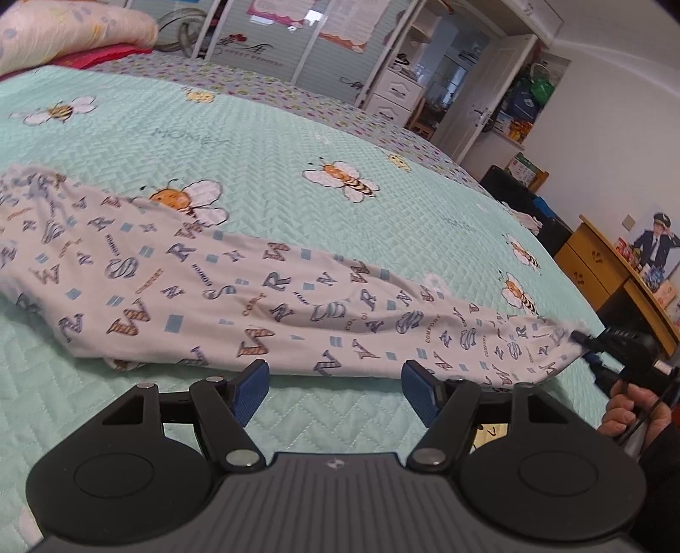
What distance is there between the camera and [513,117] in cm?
231.6

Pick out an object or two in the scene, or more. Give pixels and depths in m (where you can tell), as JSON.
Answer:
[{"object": "wooden cabinet", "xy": [603, 264], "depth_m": 1.149}, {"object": "long white garment", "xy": [238, 293], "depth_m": 0.238}, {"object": "mint-green bed cover", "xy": [272, 149], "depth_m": 0.521}, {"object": "pillow", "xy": [63, 30]}]

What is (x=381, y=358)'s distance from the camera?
0.806ft

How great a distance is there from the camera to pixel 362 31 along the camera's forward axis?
1.79 m

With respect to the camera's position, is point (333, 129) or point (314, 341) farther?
point (333, 129)

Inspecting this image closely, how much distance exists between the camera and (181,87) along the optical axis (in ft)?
2.04

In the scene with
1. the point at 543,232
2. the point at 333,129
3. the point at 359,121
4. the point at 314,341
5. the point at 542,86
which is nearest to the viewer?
the point at 314,341

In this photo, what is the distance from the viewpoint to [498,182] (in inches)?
70.54

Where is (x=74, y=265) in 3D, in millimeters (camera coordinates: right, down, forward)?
(-195, -17, 175)

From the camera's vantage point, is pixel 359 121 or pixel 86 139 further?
pixel 359 121

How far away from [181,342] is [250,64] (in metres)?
2.40

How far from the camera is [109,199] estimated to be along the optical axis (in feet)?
0.79

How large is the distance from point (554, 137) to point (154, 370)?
114.37 inches

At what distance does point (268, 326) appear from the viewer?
22.4 centimetres

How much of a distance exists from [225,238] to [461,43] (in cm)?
535.9

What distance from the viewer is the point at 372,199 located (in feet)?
1.75

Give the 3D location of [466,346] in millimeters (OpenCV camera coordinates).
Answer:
(140, 63, 317)

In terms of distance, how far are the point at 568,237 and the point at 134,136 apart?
1867 millimetres
